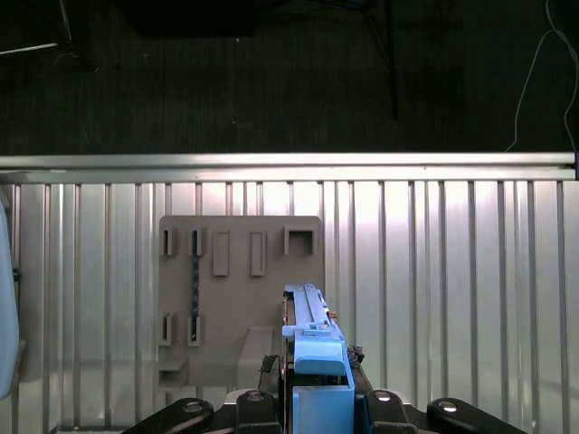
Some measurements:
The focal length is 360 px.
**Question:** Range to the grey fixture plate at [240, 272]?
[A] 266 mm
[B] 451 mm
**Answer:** B

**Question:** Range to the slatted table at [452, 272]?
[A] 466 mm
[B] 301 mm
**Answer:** A

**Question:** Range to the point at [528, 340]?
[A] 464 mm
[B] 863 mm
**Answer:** A

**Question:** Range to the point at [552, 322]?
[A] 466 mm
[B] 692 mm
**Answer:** A

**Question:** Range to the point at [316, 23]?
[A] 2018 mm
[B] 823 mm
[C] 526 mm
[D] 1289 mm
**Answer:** D

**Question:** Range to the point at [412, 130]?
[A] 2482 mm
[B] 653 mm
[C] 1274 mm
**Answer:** C

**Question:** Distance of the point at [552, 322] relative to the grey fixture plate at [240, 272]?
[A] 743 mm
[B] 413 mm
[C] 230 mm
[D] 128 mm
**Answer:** B

